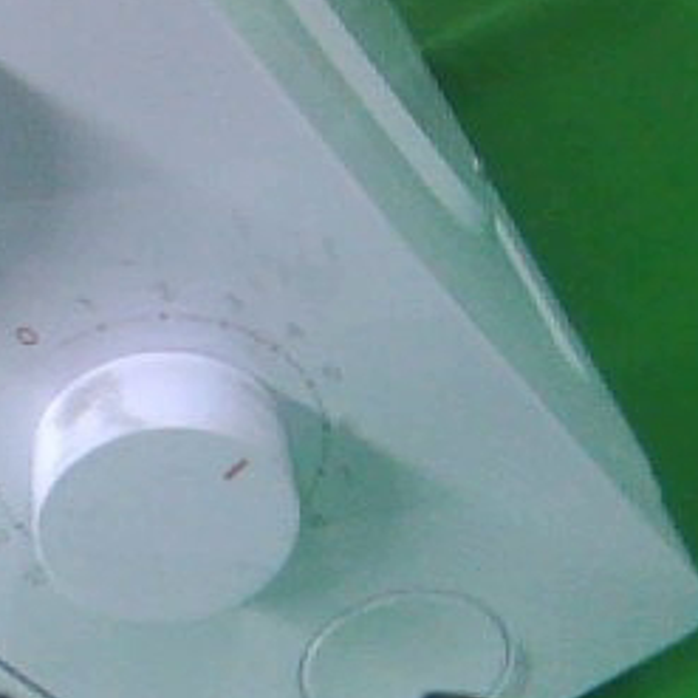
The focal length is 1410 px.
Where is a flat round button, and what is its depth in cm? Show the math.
Position in the image: (405, 657)
Edge pixels: (302, 697), (501, 625)
Size in the image = √((501 - 302)² + (697 - 625)²) = 212 px
Actual size ≈ 3.5 cm
Depth = focal length · actual size / size in the image = 1410 · 3.5 / 212 = 23.3 cm
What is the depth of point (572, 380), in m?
0.23
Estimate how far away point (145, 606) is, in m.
0.20
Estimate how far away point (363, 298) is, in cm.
19.1
